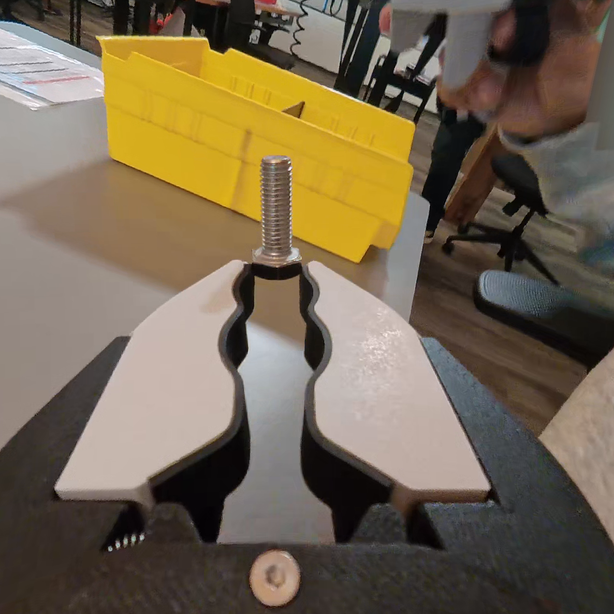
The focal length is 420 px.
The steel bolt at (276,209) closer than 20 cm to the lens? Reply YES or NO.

YES

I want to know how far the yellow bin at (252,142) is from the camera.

34.5 cm

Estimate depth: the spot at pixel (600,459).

22.1 cm

